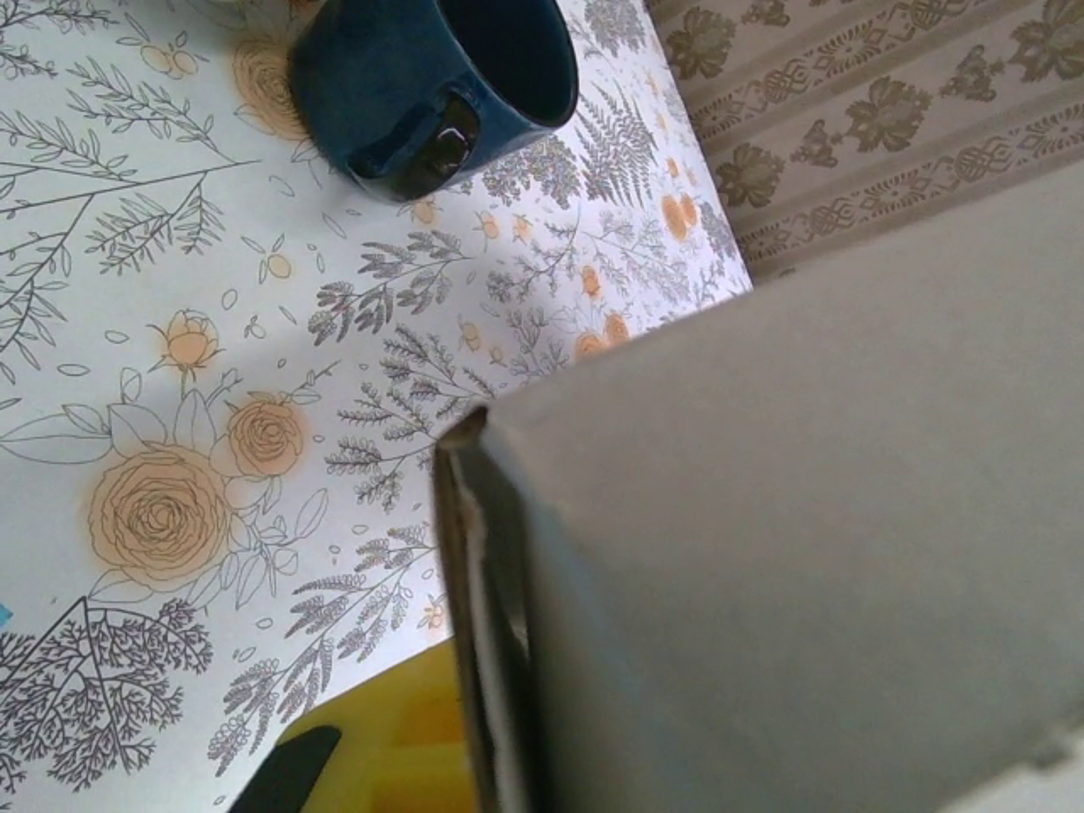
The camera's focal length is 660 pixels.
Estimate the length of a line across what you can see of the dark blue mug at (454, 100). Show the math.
Real size ≈ 11.4 cm
Edges: (295, 100), (576, 100)
Size in the image = 576 − 295 = 281 px
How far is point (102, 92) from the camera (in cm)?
20.6
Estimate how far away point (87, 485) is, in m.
0.180
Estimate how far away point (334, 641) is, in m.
0.228
